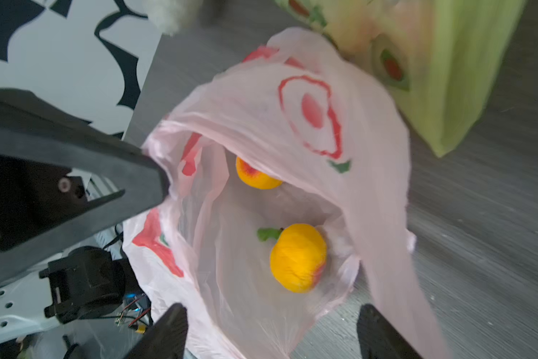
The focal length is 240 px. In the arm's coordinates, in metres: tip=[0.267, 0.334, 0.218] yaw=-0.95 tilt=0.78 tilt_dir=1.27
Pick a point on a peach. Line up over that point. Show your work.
Peach: at (298, 256)
Where the gripper would land: (374, 249)
Gap right in the picture ≈ -0.041 m
Gap up in the picture ≈ 0.004 m
Picture right, in the arm's axes = (cos(yaw), sin(yaw)) = (cos(-0.95), sin(-0.95)) = (0.582, -0.813)
Picture up, in the arm's axes = (-sin(yaw), cos(yaw)) = (0.813, 0.582)
Move = gap right × picture right + gap up × picture up = -0.041 × (0.582, -0.813) + 0.004 × (0.813, 0.582) = (-0.021, 0.036) m
New position = tip + move = (0.267, 0.334) + (-0.021, 0.036) = (0.246, 0.370) m
Length of the move = √((-0.021)² + 0.036²) = 0.042 m
Already lined up (within 0.02 m)? 0.042 ≥ 0.02, so no
